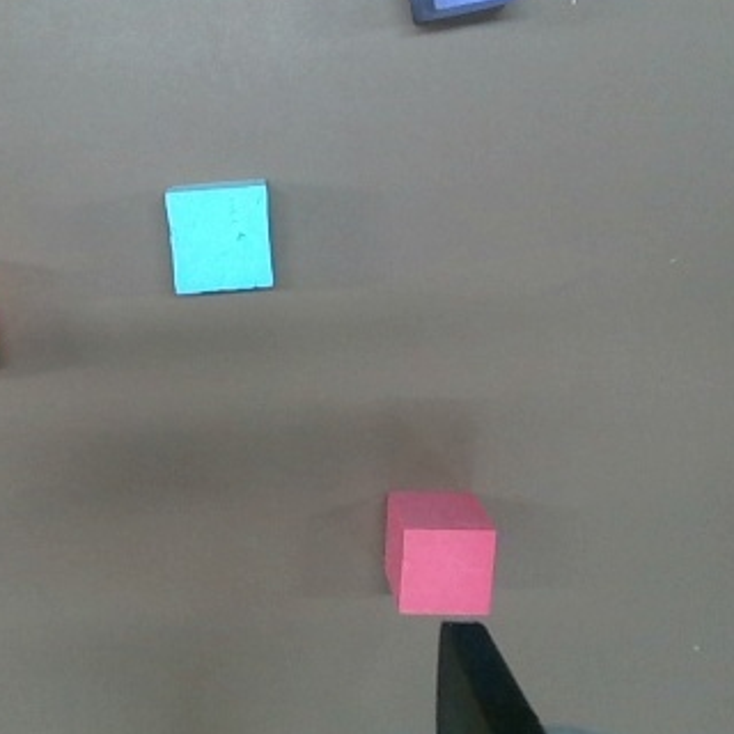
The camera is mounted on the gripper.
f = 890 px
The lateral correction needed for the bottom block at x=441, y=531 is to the right.
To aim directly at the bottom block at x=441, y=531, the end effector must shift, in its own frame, down.
